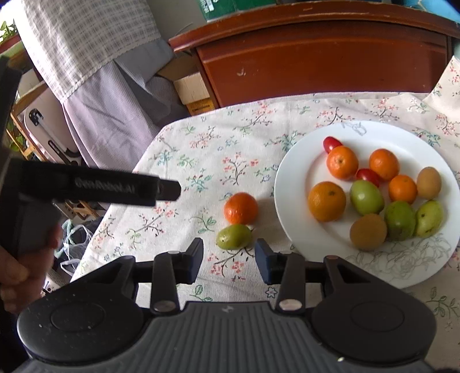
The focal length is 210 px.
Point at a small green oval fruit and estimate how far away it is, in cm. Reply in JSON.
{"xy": [233, 236], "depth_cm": 18.0}
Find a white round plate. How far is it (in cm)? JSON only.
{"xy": [290, 212], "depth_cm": 18.2}
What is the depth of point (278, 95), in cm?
32.3
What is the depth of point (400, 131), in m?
0.187
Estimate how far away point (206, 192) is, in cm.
25.4
